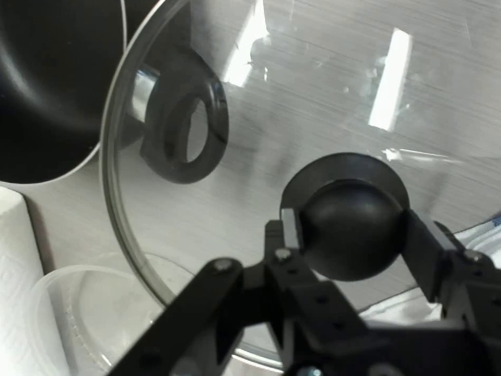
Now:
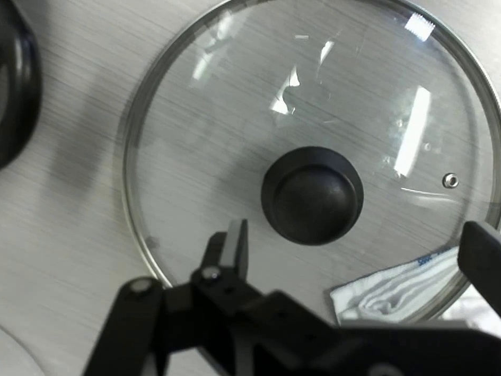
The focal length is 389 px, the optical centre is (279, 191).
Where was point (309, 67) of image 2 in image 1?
[428, 57]
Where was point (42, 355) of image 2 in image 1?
hidden
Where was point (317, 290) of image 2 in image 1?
hidden
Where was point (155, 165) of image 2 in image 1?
[296, 153]
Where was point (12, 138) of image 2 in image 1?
[212, 157]
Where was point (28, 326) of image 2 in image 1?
hidden
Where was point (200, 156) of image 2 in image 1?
[332, 143]
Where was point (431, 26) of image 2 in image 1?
out of view
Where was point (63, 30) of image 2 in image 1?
[222, 54]
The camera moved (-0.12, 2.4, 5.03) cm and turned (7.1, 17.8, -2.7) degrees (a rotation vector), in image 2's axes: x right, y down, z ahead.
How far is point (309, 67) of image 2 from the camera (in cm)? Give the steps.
Match in image 1: (428, 57)
Lens distortion: small
Without the rotation = (428, 57) rotated by (-7.1, -17.8, 2.7) degrees = (302, 120)
Parallax in y = 120 - 67 = 53 px
Pixels from centre = 120 - 191 = -71 px
Depth = (focal length * move down - pixels from centre * move ahead) / parallax = (389 * 2.4 - (-71) * 5.03) / 53 = (933.6 - (-357.13)) / 53 = 1290.73 / 53 = 24.4 cm
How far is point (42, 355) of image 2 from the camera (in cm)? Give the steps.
Match in image 1: hidden, so can't triangulate
Estimated depth: about 30.6 cm
